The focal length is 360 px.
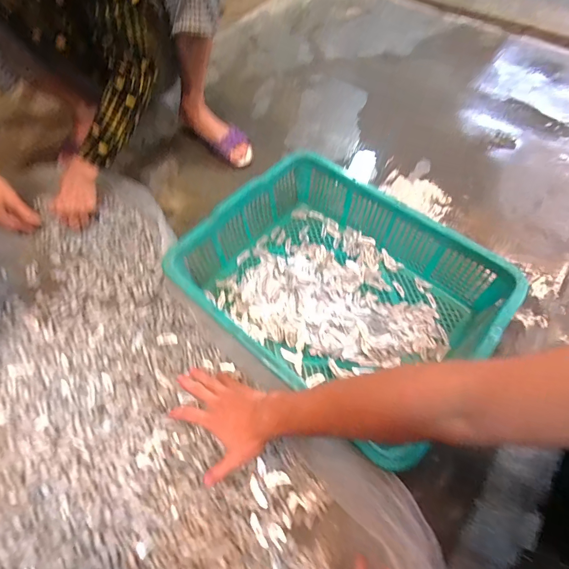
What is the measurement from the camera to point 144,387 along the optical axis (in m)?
0.585

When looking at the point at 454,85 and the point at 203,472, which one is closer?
the point at 203,472

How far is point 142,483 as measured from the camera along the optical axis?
19.15 inches

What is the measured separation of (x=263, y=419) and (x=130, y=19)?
0.659 m

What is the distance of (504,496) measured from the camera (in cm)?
51.1

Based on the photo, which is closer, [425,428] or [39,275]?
[425,428]

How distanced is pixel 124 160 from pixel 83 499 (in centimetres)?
71.6

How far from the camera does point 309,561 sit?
477mm

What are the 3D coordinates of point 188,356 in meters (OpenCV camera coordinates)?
(-0.163, 0.122, 0.611)

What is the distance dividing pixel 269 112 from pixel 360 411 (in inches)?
37.61

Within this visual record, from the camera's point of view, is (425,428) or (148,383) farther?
(148,383)

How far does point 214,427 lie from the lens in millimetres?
474

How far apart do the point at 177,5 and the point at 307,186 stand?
38.2 centimetres

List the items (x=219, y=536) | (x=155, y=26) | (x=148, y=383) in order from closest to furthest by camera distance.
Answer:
(x=219, y=536) < (x=148, y=383) < (x=155, y=26)

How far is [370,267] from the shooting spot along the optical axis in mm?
700

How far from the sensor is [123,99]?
2.177 ft

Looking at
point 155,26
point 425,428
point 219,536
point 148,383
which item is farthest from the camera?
point 155,26

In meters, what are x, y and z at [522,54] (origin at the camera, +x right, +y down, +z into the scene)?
(0.740, -0.714, 1.112)

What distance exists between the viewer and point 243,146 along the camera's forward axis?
2.791ft

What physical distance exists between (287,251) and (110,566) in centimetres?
54.5

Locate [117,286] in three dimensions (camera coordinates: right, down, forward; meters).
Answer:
(-0.325, 0.003, 0.697)

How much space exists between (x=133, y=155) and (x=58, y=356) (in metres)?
0.514

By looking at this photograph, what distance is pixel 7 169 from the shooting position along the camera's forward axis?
79.9 centimetres
